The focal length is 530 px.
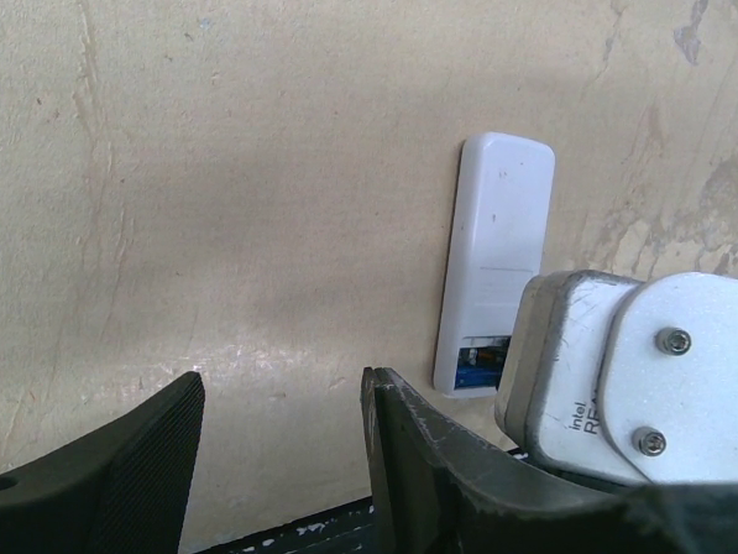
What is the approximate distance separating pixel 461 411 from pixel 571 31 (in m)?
0.217

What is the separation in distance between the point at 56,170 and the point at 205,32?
75mm

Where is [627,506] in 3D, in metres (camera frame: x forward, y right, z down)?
(0.036, 0.017, 0.015)

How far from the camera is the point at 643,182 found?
1.179 feet

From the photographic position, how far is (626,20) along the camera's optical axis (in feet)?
1.076

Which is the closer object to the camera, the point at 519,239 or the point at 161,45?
the point at 161,45

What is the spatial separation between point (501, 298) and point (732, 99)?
0.270 m

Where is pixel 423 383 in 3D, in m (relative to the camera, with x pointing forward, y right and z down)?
(0.278, 0.027, 0.055)

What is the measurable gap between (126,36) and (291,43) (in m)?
0.064

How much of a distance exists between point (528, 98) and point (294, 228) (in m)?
0.153

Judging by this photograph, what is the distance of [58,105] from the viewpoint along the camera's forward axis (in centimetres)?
17.1

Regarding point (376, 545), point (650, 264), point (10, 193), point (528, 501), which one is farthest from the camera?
point (650, 264)

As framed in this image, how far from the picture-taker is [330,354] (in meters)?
0.244

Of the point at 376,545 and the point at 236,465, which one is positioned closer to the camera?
the point at 236,465

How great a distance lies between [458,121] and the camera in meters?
0.268

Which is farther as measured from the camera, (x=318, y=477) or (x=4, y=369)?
(x=318, y=477)

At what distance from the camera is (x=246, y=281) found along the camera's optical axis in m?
0.217

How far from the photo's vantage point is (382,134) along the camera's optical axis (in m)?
0.244

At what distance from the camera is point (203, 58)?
7.70 inches

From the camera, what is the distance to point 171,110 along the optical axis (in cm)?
19.1

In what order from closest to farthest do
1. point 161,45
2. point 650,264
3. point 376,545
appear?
point 161,45, point 376,545, point 650,264

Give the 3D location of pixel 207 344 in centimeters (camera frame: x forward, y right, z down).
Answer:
(21.0, -6.6, 2.7)
